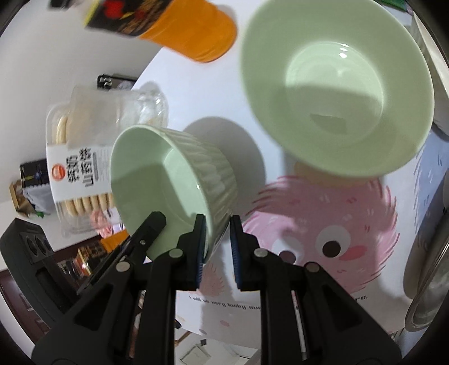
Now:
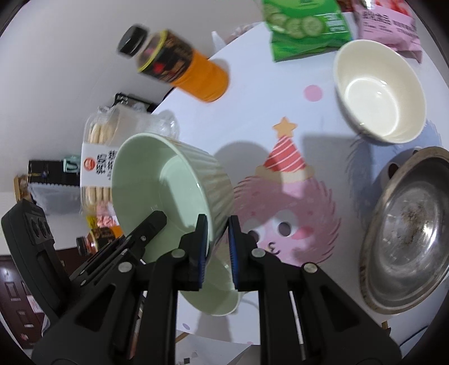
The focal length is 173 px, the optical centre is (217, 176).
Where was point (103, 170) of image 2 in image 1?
[76, 177]
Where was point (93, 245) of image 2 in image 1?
[83, 267]
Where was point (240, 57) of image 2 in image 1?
[249, 0]
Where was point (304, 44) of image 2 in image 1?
out of view
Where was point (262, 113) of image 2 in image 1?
[299, 74]
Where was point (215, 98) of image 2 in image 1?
[216, 56]
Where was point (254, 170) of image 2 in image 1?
[291, 167]
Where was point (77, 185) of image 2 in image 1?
hidden
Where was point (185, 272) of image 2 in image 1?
on the gripper
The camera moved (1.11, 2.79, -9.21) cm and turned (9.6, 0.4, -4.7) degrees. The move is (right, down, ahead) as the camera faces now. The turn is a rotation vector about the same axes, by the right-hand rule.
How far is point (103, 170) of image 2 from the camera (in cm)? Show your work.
In image 1: (76, 177)
Lens distortion: too large to triangulate
Depth by eye ≈ 28.4 cm
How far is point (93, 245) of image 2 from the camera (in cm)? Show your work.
In image 1: (83, 267)
Lens distortion: too large to triangulate
Depth by eye ≈ 25.9 cm
